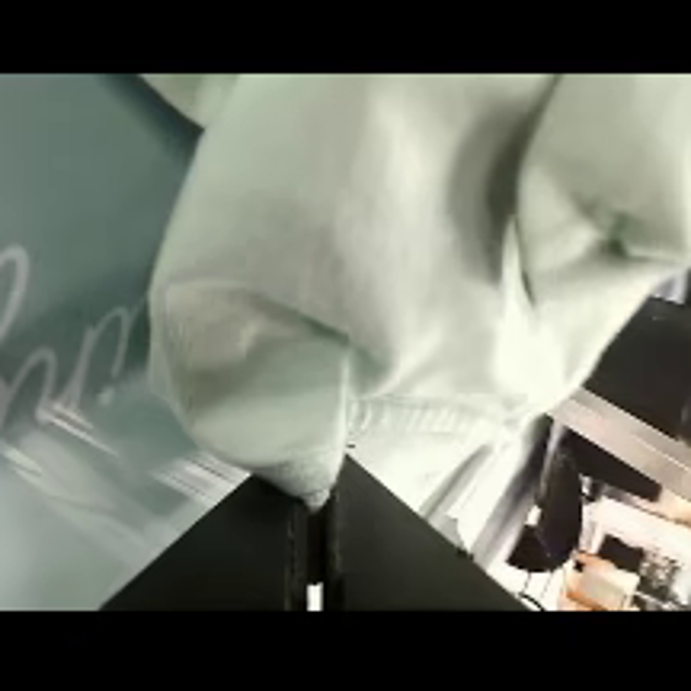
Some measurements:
Depth of pixel (676, 356) from the viewer?
480 mm

Depth of pixel (14, 353) from the viewer?
132 mm

Depth of pixel (644, 401) from the viewer?
470 mm

